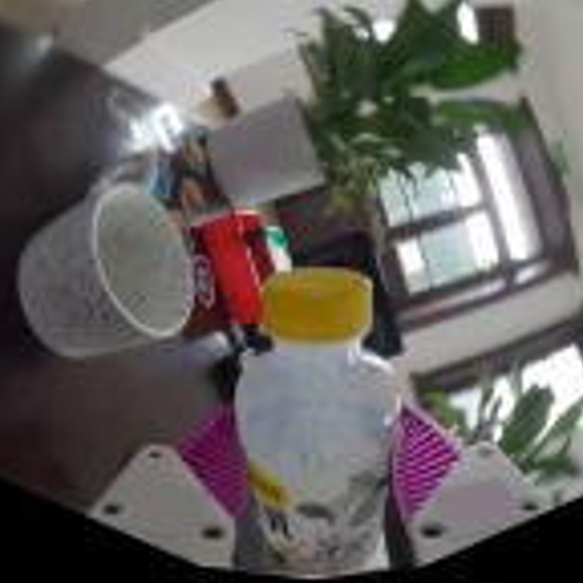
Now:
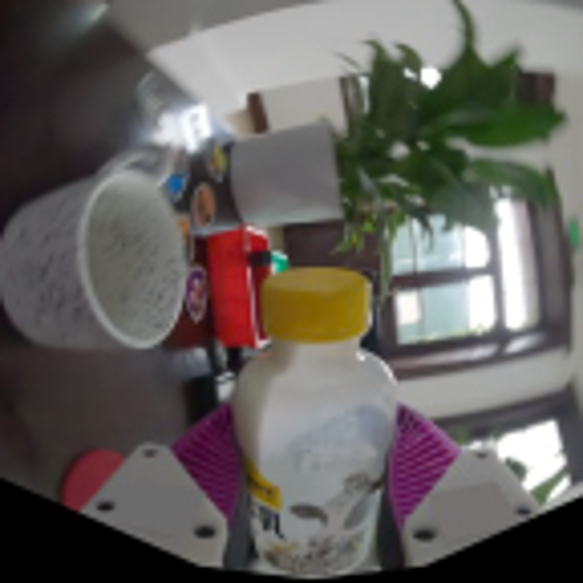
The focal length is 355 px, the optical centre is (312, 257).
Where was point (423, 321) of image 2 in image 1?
[428, 267]
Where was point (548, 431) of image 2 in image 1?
[570, 356]
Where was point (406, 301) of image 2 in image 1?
[408, 250]
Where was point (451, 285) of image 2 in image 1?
[448, 227]
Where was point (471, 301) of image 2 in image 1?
[472, 239]
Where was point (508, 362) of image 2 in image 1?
[518, 293]
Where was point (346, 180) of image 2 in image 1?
[321, 146]
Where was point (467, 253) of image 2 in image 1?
[459, 192]
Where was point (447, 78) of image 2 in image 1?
[400, 30]
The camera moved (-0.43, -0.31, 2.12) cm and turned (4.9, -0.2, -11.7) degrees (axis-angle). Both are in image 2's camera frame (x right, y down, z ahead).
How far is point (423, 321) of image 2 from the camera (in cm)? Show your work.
Same point in image 1: (428, 267)
Lens distortion: small
With the camera's turn undone = (428, 267) rotated by (-4.9, 0.2, 11.7) degrees = (423, 321)
Disparity in x = 423 - 423 = 0 px, too small to triangulate
Depth by eye ≈ 353.0 cm
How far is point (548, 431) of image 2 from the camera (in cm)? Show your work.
Same point in image 1: (570, 356)
Lens distortion: too large to triangulate
Depth by eye ≈ 269.8 cm
